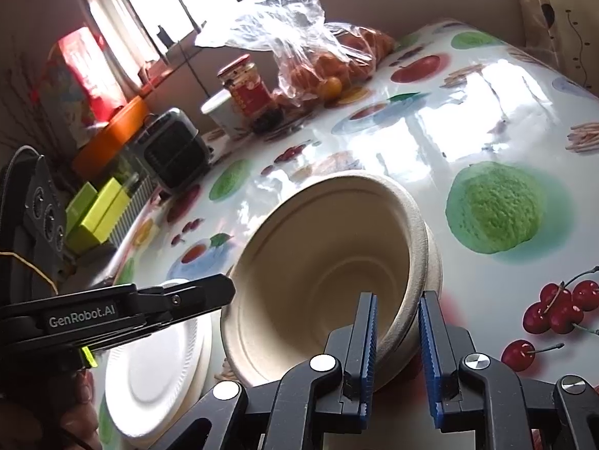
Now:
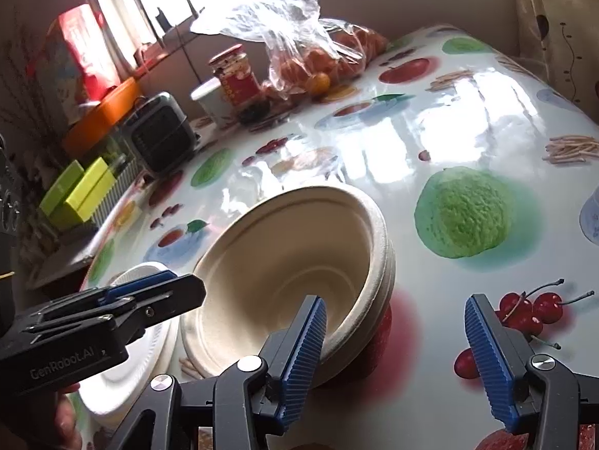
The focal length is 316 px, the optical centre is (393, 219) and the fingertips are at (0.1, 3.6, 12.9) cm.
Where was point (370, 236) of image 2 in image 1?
[406, 226]
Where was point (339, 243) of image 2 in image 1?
[375, 232]
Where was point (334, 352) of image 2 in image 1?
[394, 349]
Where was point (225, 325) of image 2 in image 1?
[266, 333]
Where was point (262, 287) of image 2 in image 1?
[299, 284]
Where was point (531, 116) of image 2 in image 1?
[548, 106]
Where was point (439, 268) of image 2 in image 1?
[476, 264]
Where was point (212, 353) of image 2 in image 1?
[256, 364]
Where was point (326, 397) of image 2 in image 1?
[375, 401]
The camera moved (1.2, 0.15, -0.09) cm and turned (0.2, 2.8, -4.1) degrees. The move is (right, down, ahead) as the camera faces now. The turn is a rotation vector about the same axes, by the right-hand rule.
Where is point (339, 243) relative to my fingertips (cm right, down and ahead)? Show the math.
Match in image 1: (375, 232)
Lens distortion: small
Corrected for the turn = (375, 232) rotated by (-0.2, -2.8, 4.1) degrees = (359, 231)
Shift in x = 359 - 339 = 20 px
Pixels from centre = 359 - 393 = -34 px
Depth = (focal length * move right - pixels from centre * move ahead) / shift = (316 * 1.2 - (-34) * (-0.09)) / 20 = (379.2 - 3.06) / 20 = 376.14 / 20 = 18.8 cm
Right of the camera = (x - centre x) * depth / focal length = (339 - 393) * 18.8 / 316 = -3.2 cm
Down from the camera = (y - centre y) * depth / focal length = (243 - 219) * 18.8 / 316 = 1.4 cm
Offset = (right, down, depth) - fingertips = (-3.2, 1.4, 18.8) - (0.1, 3.6, 12.9) = (-3.3, -2.2, 5.9) cm
Between the fingers? no
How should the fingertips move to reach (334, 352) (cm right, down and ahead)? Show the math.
Match in image 1: (394, 349)
Lens distortion: too large to triangulate
Depth by eye: about 11.7 cm
Right of the camera: about -2.3 cm
Down from the camera: about 5.3 cm
Offset = (right, down, depth) - fingertips = (-2.3, 5.3, 11.7) - (0.1, 3.6, 12.9) = (-2.4, 1.7, -1.2) cm
Between the fingers? maybe
